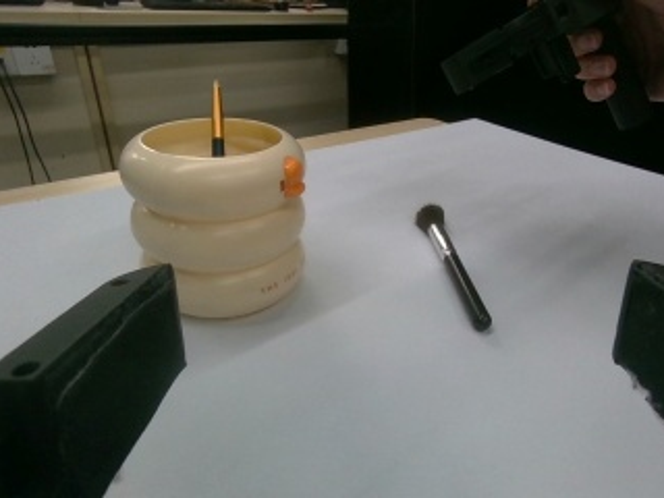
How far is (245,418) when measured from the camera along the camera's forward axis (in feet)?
0.702

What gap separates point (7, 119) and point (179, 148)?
1.267 m

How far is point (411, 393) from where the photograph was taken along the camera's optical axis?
0.229m

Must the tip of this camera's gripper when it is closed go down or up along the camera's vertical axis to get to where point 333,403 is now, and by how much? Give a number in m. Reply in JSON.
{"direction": "down", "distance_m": 0.069}

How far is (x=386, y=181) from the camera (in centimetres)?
47.1

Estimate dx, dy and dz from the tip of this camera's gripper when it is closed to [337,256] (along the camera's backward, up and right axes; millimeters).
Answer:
(-228, 2, -11)

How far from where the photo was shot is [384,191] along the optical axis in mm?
449

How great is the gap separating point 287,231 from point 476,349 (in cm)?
12.9

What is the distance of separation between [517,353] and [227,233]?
177 millimetres

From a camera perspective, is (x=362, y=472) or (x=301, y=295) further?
(x=301, y=295)

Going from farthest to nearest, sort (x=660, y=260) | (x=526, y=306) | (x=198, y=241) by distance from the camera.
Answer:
1. (x=660, y=260)
2. (x=526, y=306)
3. (x=198, y=241)

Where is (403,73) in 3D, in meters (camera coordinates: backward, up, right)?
(-1.518, 0.596, 0.245)

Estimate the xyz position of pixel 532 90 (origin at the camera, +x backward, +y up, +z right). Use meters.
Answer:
(-1.151, 0.416, 0.525)

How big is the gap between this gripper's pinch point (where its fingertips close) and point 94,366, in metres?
0.068

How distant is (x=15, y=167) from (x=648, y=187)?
4.916 feet

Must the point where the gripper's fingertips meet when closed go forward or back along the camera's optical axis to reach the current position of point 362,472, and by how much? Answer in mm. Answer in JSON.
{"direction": "forward", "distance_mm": 78}

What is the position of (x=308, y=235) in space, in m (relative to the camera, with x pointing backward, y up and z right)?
(-0.366, 0.011, -0.019)

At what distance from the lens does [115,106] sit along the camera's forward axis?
1.426 metres

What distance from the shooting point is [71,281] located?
303 millimetres

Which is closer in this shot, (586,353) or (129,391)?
(129,391)

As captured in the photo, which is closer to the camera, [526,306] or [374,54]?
[526,306]

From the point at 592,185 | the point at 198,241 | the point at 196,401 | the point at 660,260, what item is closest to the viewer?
the point at 196,401

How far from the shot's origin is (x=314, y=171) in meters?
0.490

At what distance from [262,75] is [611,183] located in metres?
1.447

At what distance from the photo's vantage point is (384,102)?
1.546 meters

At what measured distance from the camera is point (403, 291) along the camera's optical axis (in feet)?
0.999

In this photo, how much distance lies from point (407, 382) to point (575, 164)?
1.421 feet
